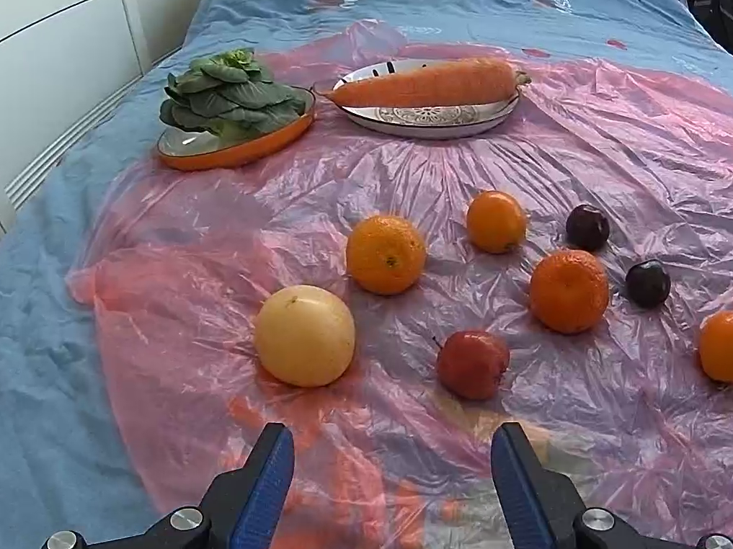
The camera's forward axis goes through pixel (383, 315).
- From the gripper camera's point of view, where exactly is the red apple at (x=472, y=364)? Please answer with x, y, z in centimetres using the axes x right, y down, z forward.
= (3.8, 2.0, 19.6)
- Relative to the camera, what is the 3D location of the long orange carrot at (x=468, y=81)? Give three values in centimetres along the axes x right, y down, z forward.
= (7.6, -22.7, 37.4)
